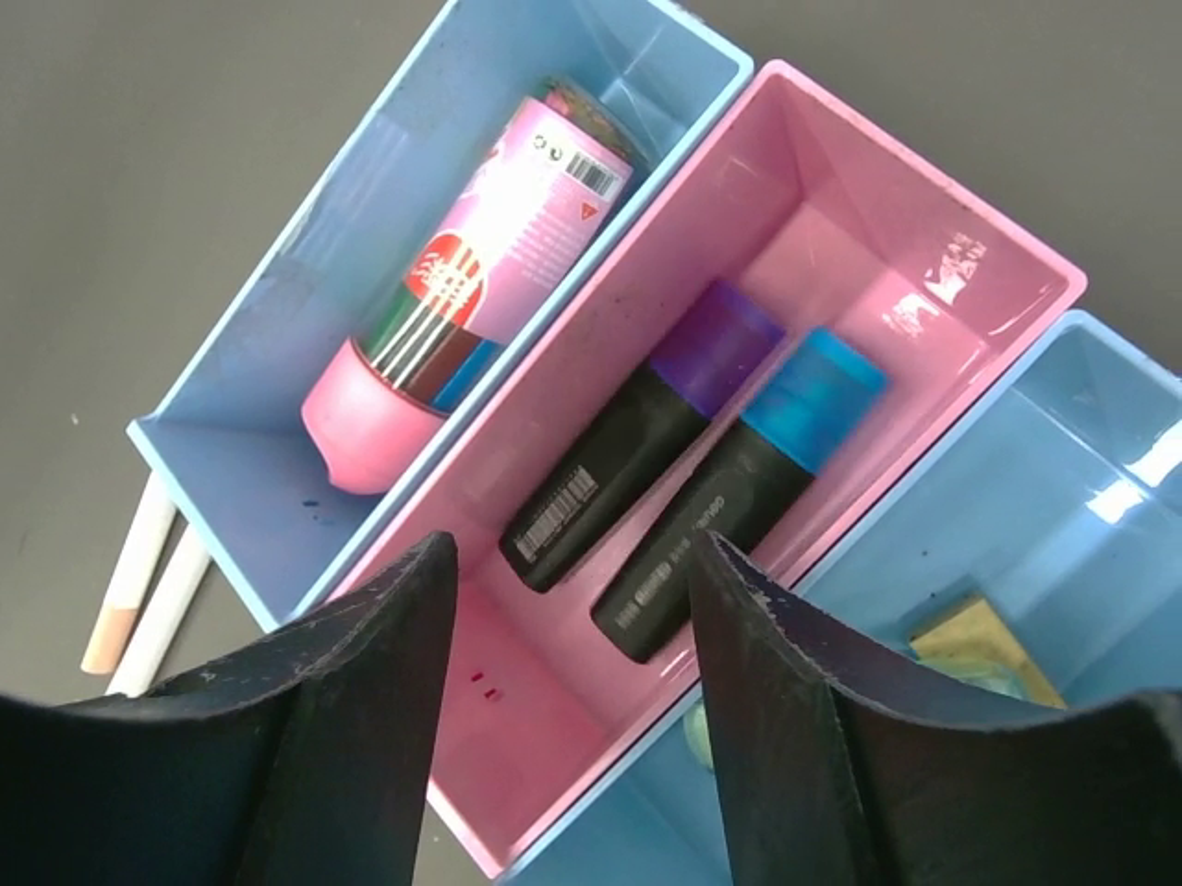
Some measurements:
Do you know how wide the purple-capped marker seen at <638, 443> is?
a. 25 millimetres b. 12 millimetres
a. 25 millimetres
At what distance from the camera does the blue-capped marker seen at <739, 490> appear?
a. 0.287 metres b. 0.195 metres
b. 0.195 metres
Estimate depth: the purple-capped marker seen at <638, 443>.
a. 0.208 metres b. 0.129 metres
a. 0.208 metres
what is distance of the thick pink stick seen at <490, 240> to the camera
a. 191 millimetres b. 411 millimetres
a. 191 millimetres
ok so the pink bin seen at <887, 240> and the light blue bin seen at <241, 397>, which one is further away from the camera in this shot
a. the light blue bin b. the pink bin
a. the light blue bin
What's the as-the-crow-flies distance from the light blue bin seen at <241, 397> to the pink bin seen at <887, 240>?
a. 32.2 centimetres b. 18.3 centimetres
b. 18.3 centimetres
